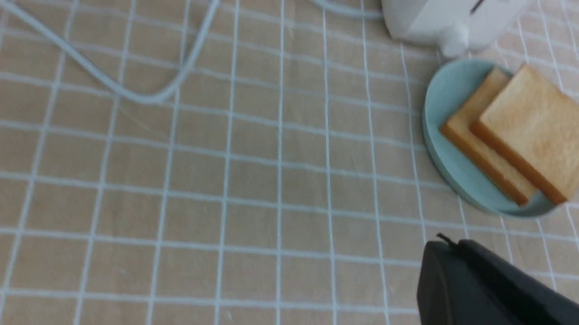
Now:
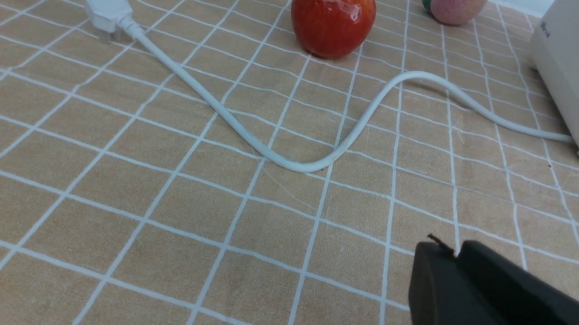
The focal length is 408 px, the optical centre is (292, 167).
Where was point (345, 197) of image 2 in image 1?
[192, 121]
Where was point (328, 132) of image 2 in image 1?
[172, 52]
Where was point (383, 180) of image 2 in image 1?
[223, 95]
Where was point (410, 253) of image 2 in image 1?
[244, 156]
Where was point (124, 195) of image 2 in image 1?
[5, 161]
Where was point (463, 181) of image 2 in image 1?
[290, 81]
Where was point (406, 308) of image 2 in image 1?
[240, 198]
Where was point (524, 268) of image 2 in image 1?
[326, 148]
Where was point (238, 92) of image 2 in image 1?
[79, 20]
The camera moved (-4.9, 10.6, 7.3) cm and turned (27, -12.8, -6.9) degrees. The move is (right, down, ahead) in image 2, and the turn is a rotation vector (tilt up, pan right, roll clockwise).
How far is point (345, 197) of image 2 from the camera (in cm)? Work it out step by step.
Same point in image 1: (192, 121)
Lens distortion: small
Corrected for the turn = (192, 121) rotated by (-27, 12.8, 6.9) degrees = (278, 312)
Shift in y = 312 - 197 = 115 px
Pixels from centre = 312 - 167 = 145 px
Depth = (focal length * move down - pixels from centre * move ahead) / shift = (408 * 10.6 - 145 * 7.3) / 115 = (4324.8 - 1058.5) / 115 = 3266.3 / 115 = 28.4 cm
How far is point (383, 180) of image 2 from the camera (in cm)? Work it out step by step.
Same point in image 1: (223, 95)
Lens distortion: small
Corrected for the turn = (223, 95) rotated by (-27, 12.8, 6.9) degrees = (313, 289)
Shift in y = 289 - 180 = 109 px
Pixels from centre = 289 - 167 = 122 px
Depth = (focal length * move down - pixels from centre * move ahead) / shift = (408 * 10.6 - 122 * 7.3) / 109 = (4324.8 - 890.6) / 109 = 3434.2 / 109 = 31.5 cm
